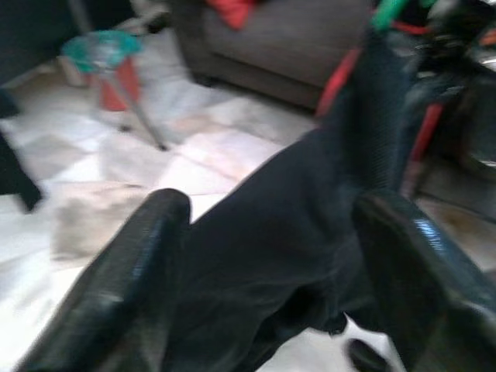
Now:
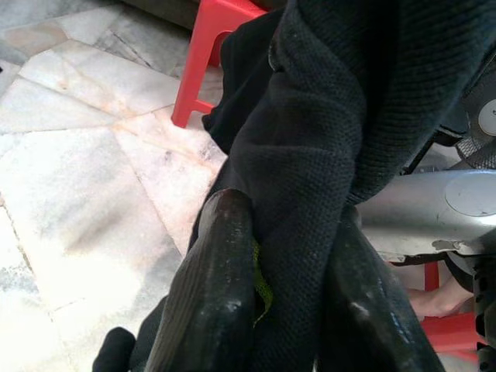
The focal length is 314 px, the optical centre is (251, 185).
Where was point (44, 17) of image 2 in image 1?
[197, 108]
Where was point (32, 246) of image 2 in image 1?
hidden
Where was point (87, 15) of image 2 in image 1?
[227, 104]
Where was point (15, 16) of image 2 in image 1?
[179, 110]
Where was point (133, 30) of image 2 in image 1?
[262, 113]
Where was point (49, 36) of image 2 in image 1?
[200, 122]
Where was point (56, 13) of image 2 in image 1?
[205, 104]
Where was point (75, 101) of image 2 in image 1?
[214, 172]
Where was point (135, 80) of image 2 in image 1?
[261, 154]
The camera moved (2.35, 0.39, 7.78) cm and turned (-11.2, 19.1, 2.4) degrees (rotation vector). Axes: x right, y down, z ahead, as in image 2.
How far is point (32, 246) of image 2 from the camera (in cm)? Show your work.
Match in image 1: hidden, so can't triangulate
Depth by eye ≈ 73.2 cm
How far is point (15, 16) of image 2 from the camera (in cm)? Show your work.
Match in image 1: (179, 110)
Lens distortion: small
Without the rotation = (179, 110) rotated by (11.2, -19.1, -2.4) degrees = (38, 29)
Shift in x = 38 - 15 = 23 px
Pixels from centre = 38 - 251 = -213 px
Depth = (focal length · move right - pixels from centre · move ahead) / shift = (314 · 2.35 - (-213) · 7.78) / 23 = (737.9 - (-1657.14)) / 23 = 2395.04 / 23 = 104.1 cm
